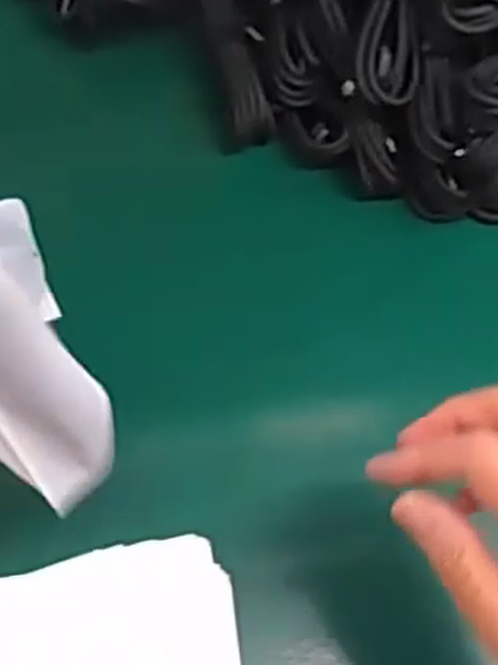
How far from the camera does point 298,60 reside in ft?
1.681

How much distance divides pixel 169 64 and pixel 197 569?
0.296 meters

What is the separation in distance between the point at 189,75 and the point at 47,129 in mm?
87

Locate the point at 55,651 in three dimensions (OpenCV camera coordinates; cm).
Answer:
(-8.7, 14.3, 38.8)

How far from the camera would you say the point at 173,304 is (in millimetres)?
533

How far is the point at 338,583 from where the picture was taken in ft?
1.696

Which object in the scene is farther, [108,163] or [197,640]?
[108,163]

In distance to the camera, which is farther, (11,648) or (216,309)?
(216,309)

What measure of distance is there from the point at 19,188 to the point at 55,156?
0.095 feet

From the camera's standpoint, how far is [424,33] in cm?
49.7

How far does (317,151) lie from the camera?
0.516 meters

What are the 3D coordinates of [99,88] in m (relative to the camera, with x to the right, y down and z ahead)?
(-0.087, -0.138, 0.543)

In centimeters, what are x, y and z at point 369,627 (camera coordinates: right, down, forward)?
(7.0, 16.9, 50.8)

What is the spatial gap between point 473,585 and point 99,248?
299 mm

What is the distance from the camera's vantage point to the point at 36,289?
0.464 m

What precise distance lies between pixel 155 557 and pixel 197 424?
0.434ft

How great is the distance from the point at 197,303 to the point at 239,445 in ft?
0.285

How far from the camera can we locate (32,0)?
55.7 centimetres

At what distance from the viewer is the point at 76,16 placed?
528mm

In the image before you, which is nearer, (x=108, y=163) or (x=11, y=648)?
(x=11, y=648)

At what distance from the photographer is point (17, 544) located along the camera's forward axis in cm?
48.5
